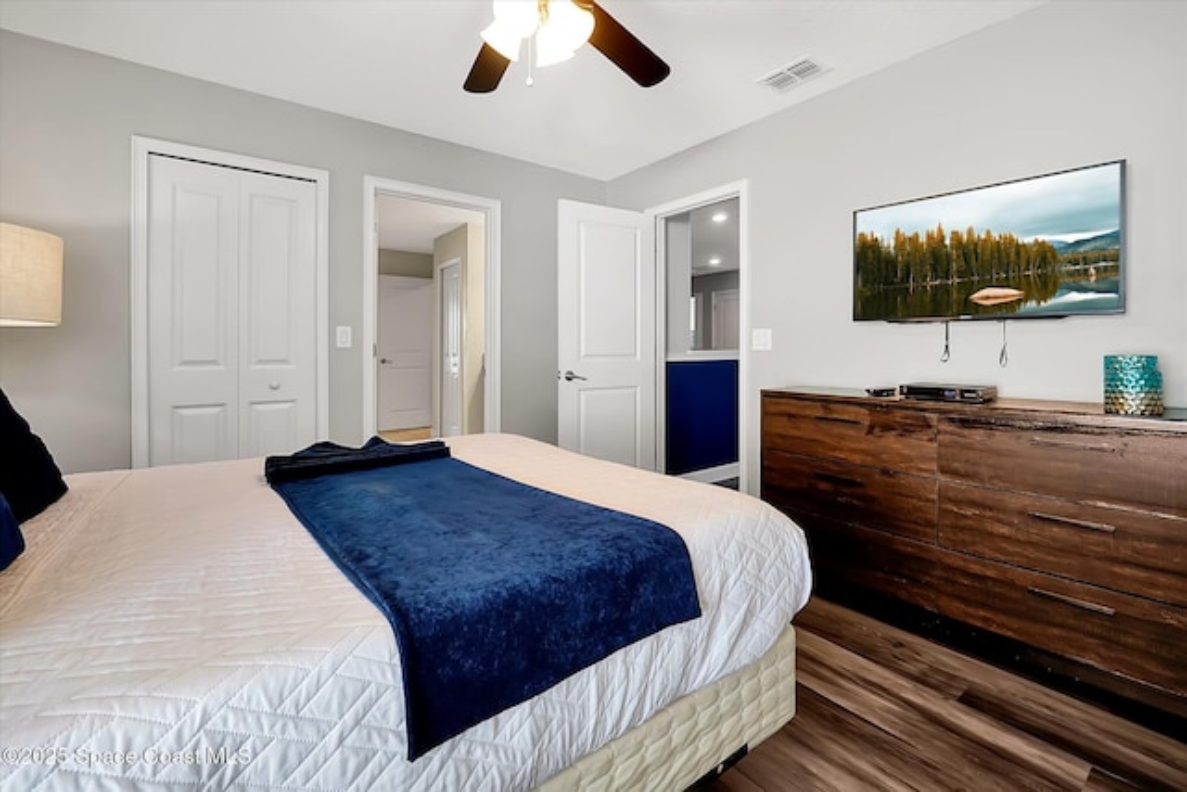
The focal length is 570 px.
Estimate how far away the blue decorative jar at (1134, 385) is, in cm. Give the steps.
Opposite edges: (1134, 354), (1134, 416)
Actual size ≈ 20.9 cm
Apparent size = 416 - 354 = 62 px
Depth = focal length × actual size / apparent size = 570 × 20.9 / 62 = 192.1 cm
